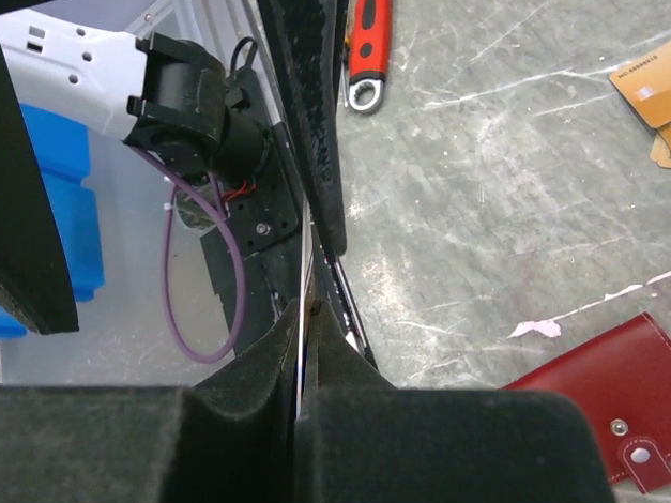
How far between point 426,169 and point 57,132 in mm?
457

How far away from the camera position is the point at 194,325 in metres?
0.461

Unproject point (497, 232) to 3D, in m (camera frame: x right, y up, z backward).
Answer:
(0.120, 0.014, -0.346)

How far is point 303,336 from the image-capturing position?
0.107 meters

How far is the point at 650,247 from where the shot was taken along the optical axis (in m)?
0.300

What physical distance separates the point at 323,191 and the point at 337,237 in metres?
0.012

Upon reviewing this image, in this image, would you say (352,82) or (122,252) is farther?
(122,252)

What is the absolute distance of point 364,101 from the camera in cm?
42.0

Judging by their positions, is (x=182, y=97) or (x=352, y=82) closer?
(x=182, y=97)

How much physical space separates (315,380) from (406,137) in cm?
34.2

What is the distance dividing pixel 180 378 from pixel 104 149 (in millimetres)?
322

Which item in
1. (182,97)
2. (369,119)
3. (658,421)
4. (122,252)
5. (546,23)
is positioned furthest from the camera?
(122,252)

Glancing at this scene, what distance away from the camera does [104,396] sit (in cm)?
3.3

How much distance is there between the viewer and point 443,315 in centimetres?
35.3

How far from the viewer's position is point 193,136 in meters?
0.346

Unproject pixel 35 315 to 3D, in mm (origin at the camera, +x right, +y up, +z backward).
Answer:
(-62, -13, -95)

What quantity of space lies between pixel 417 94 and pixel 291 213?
151 millimetres

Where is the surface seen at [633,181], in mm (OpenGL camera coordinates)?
(199, 47, -311)

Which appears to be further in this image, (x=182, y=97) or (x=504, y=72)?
(x=504, y=72)

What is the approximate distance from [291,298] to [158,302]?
171 mm

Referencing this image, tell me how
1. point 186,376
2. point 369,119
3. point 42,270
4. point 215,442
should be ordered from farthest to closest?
point 186,376
point 369,119
point 42,270
point 215,442

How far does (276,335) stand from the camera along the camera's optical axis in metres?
0.107

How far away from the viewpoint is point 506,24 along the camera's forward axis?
0.373m
